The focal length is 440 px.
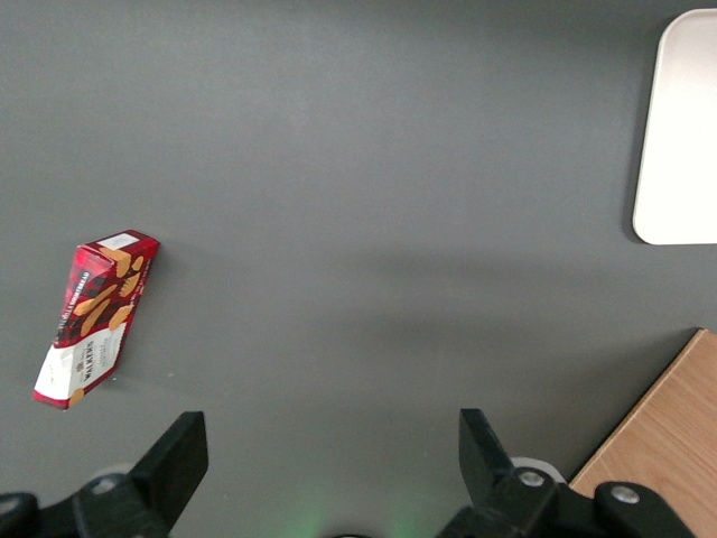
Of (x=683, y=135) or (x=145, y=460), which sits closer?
(x=145, y=460)

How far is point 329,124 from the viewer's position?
0.523 meters

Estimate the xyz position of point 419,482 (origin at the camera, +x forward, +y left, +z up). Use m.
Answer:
(0.671, -0.089, -0.322)

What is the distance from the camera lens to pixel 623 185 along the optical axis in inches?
21.29

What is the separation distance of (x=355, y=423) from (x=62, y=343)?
0.390 metres

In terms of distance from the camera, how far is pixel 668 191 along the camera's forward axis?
1.774 ft

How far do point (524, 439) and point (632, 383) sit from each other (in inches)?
6.80

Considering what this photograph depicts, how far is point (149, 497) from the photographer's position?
112 millimetres

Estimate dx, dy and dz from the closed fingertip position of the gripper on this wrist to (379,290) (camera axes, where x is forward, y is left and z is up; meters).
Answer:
(0.419, -0.035, 0.031)

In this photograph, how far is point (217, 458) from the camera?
2.169 ft

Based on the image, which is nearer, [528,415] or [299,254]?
[299,254]

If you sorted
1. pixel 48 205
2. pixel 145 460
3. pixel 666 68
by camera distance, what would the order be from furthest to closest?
1. pixel 48 205
2. pixel 666 68
3. pixel 145 460

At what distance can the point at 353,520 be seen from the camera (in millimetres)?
693

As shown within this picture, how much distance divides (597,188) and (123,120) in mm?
590

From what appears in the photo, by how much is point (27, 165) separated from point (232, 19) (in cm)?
31.3

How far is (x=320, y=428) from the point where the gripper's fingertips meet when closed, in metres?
0.514

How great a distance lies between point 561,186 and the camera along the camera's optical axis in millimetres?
542

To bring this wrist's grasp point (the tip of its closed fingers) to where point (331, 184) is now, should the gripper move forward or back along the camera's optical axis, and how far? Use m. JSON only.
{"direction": "forward", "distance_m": 0.379}

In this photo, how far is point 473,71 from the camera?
50.5 cm

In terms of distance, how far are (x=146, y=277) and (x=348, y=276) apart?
268 mm

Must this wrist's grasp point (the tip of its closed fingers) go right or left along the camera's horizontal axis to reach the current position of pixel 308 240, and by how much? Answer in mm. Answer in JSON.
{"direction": "left", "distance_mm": 57}

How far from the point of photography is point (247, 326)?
0.598m

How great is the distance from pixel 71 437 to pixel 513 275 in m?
0.691

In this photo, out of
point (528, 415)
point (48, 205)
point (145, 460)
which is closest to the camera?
point (145, 460)

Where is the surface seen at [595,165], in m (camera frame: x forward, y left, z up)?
(0.535, -0.289, 0.136)

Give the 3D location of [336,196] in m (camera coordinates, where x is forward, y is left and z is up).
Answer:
(0.547, 0.032, 0.098)
